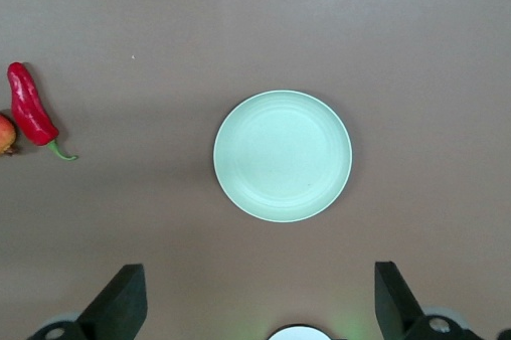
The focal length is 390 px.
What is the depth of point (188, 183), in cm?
67.5
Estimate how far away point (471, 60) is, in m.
0.620
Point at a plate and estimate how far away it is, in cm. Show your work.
Position in the image: (282, 146)
Edge pixels: (213, 156), (351, 156)
Apparent span = 351 - 213 = 138 px
True span ≈ 22.6 cm
Depth = focal length × true span / apparent span = 390 × 22.6 / 138 = 63.9 cm
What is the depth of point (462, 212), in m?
0.682
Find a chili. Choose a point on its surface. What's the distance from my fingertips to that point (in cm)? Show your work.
Where the fingertips would meet: at (260, 270), depth ≈ 16.4 cm
Chili: at (32, 119), depth ≈ 60.7 cm
Forward = object depth - fingertip depth = 60.7 - 16.4 = 44.3 cm
Right of the fingertips ≈ -38.8 cm
Down from the fingertips ≈ -7.4 cm
Straight-line distance = √(forward² + right² + down²) = √(44.3² + (-38.8)² + (-7.4)²) = 59.4 cm
